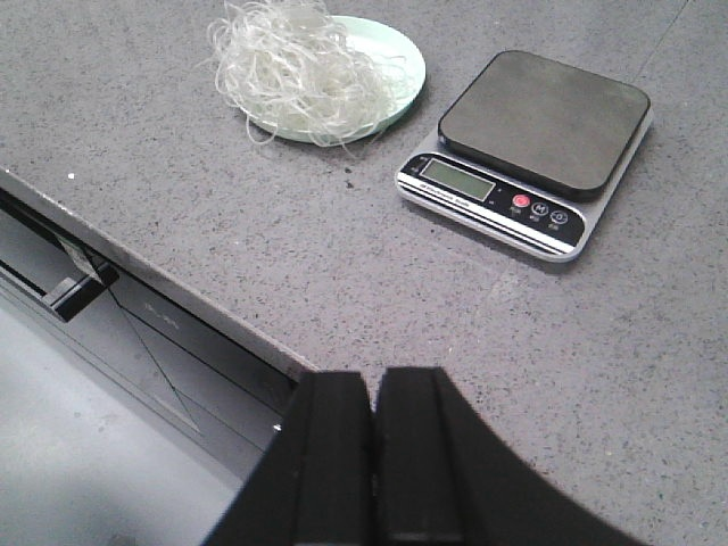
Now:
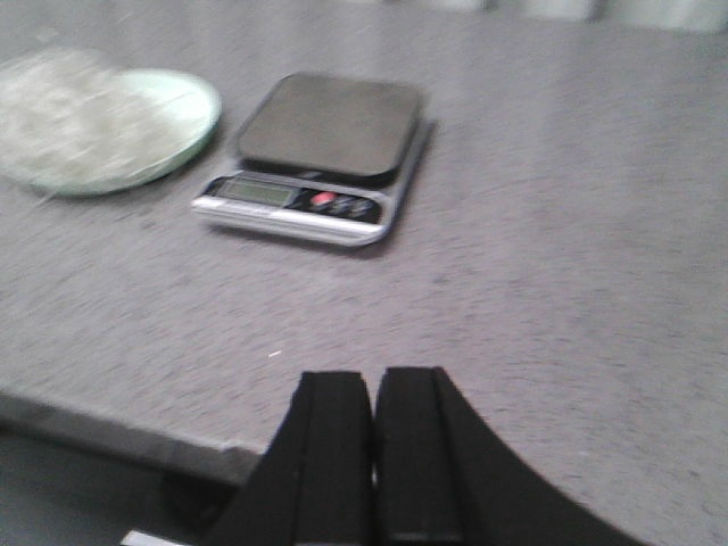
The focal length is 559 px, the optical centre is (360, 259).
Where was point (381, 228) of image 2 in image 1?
[576, 248]
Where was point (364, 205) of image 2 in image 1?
[561, 217]
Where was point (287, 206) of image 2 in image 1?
[485, 202]
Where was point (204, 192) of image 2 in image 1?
[406, 168]
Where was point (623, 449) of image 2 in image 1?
out of view
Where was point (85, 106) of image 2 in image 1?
[318, 61]
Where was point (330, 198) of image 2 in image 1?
[528, 202]
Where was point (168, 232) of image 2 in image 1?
[366, 198]
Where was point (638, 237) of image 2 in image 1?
out of view
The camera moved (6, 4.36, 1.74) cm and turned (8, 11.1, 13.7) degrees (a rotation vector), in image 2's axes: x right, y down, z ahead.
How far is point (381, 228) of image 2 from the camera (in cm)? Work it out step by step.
Same point in image 1: (576, 248)
Lens distortion: small
With the camera's turn undone = (576, 248) rotated by (-8, -11.1, -13.7) degrees = (461, 288)
Disparity in x = 461 - 381 = 80 px
Pixels from centre = 461 - 360 = 101 px
Depth = (focal length × move right - pixels from centre × move ahead) / disparity = (559 × 6 - 101 × 1.74) / 80 = (3354 - 175.74) / 80 = 3178.26 / 80 = 39.7 cm
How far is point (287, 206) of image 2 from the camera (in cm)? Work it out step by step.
Same point in image 1: (485, 202)
Lens distortion: small
With the camera's turn undone = (485, 202) rotated by (-8, -11.1, -13.7) degrees = (368, 266)
Disparity in x = 368 - 287 = 81 px
Pixels from centre = 368 - 360 = 8 px
Depth = (focal length × move right - pixels from centre × move ahead) / disparity = (559 × 6 - 8 × 1.74) / 81 = (3354 - 13.92) / 81 = 3340.08 / 81 = 41.2 cm
